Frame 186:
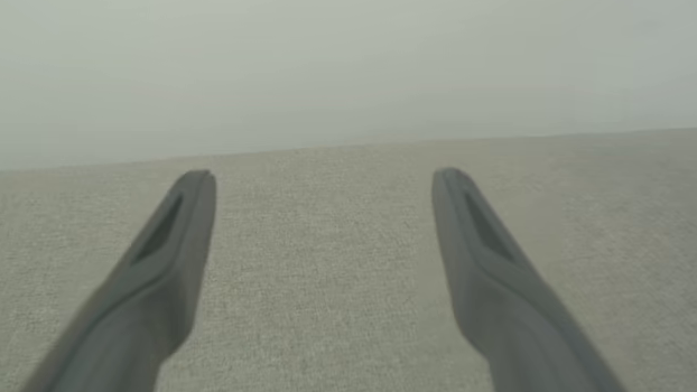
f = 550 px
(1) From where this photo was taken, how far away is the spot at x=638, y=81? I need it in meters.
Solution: Its depth is about 0.728 metres.
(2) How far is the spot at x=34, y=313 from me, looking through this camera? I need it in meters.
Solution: Somewhere near 0.292 metres.
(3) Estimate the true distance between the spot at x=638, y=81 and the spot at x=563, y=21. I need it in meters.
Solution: roughly 0.154 metres
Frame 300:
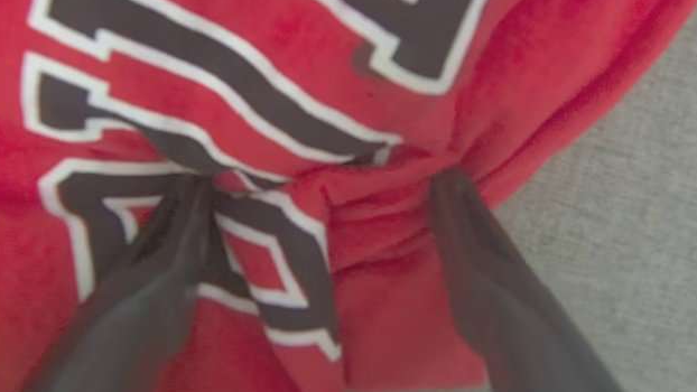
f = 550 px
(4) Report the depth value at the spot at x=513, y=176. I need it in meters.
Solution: About 0.095 metres.
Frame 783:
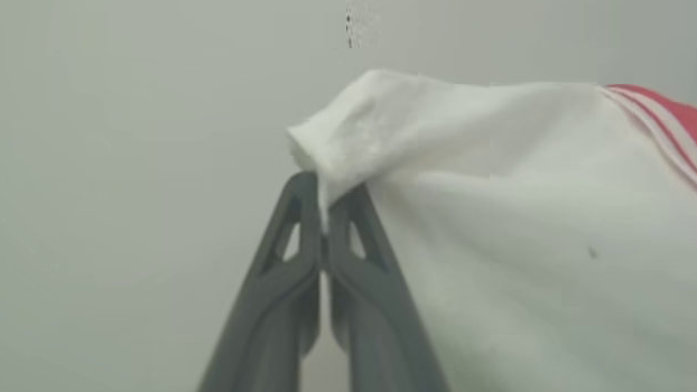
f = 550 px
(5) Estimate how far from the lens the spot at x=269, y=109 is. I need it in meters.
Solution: Approximately 0.592 metres.
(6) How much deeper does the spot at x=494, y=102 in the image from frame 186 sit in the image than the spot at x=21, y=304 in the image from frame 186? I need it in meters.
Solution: It's 0.406 metres deeper.
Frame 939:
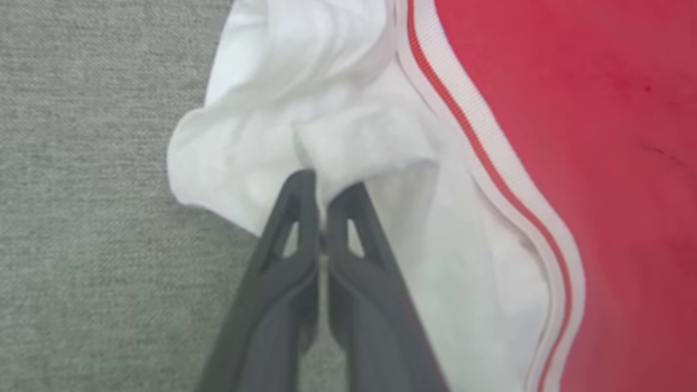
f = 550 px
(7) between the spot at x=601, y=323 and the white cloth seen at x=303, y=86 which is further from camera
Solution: The spot at x=601, y=323 is the more distant one.
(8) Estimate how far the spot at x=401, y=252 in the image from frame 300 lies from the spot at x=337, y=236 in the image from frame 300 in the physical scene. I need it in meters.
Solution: It comes to 0.012 metres.
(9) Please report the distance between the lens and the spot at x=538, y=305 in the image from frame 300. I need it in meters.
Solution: The spot at x=538, y=305 in the image from frame 300 sits about 0.074 metres away.
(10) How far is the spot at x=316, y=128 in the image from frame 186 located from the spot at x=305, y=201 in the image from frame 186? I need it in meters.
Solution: The distance is about 0.294 metres.
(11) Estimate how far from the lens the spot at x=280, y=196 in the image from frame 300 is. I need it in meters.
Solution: 0.089 metres, roughly.
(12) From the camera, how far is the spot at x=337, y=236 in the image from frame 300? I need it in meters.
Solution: About 0.093 metres.
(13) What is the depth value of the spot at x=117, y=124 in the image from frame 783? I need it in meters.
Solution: I'd say 0.564 metres.
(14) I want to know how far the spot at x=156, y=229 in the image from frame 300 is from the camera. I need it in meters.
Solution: It's roughly 0.086 metres from the lens.
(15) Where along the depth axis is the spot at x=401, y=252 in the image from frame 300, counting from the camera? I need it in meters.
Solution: It's 0.096 metres away.
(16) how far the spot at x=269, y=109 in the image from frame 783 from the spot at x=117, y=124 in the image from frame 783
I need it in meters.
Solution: They're about 0.160 metres apart.
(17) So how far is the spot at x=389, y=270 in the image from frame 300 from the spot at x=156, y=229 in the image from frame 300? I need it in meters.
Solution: I get 0.040 metres.
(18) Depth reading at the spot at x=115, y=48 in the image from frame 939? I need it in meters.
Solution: Looks like 0.138 metres.
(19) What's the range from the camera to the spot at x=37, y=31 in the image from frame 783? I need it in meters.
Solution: 0.533 metres.
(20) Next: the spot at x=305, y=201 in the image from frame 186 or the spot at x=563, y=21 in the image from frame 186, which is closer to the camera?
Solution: The spot at x=305, y=201 in the image from frame 186.
